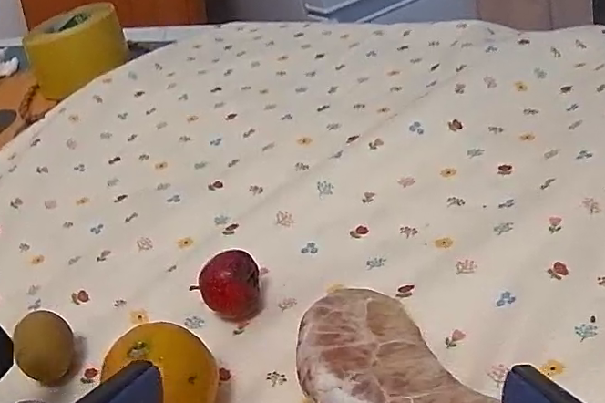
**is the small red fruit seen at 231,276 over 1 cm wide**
Yes.

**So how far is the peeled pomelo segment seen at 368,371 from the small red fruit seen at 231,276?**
7 cm.

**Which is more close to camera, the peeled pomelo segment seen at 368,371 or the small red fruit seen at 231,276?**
The peeled pomelo segment.

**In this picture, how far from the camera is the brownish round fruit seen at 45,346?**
24 cm.

